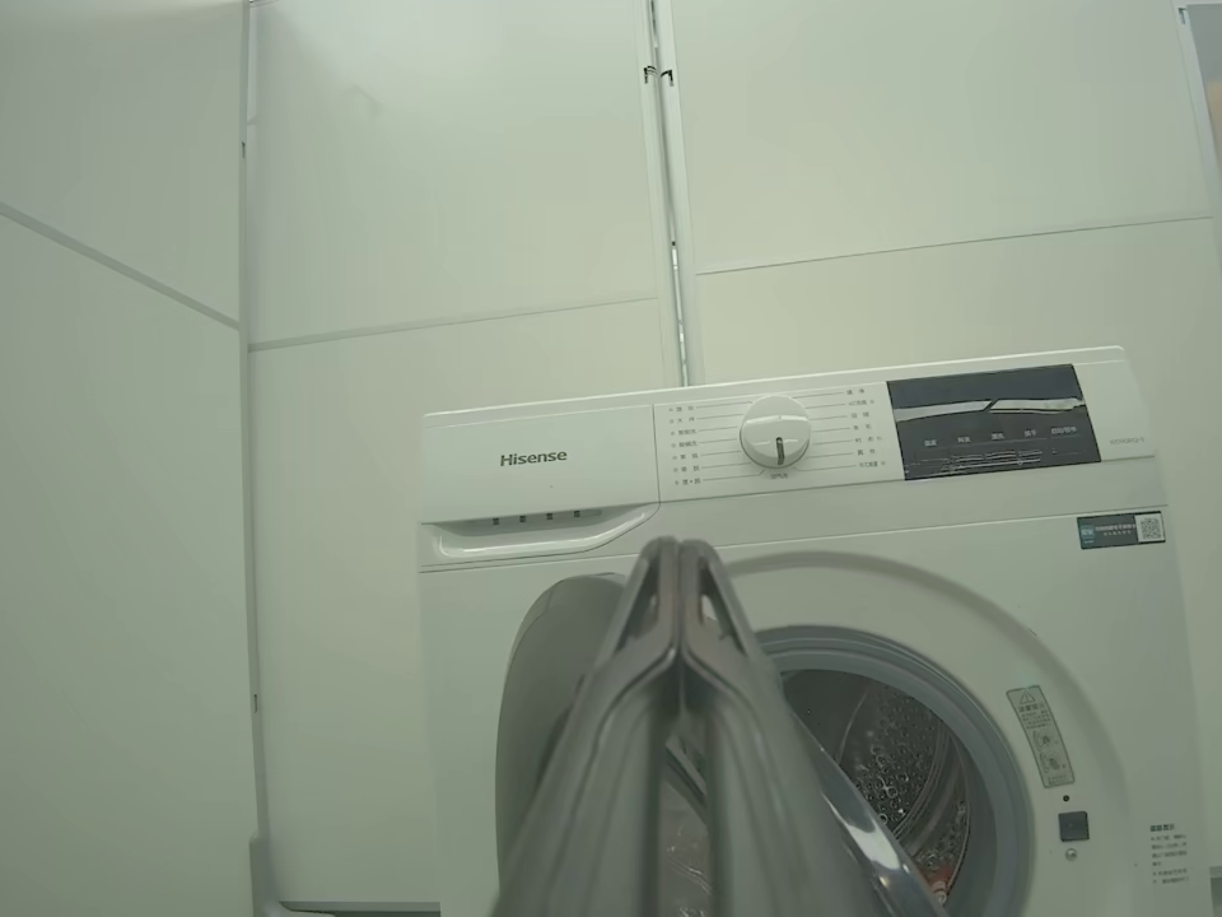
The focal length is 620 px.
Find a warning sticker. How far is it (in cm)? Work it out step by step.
Position in the image: (1036, 717)
Opposite edges: (1023, 688), (1063, 785)
Apparent size = sqrt((1063 - 1023)^2 + (785 - 688)^2) = 105 px
Actual size ≈ 7.4 cm
Depth = focal length * actual size / apparent size = 620 * 7.4 / 105 = 43.7 cm
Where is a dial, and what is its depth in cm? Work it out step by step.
Position in the image: (775, 428)
Opposite edges: (775, 396), (775, 468)
Apparent size = 468 - 396 = 72 px
Actual size ≈ 5.1 cm
Depth = focal length * actual size / apparent size = 620 * 5.1 / 72 = 43.9 cm
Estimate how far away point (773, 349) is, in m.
0.96
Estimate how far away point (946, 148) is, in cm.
93.5
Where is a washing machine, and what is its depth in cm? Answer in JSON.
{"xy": [923, 501], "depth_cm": 41.9}
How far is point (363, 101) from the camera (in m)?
1.04
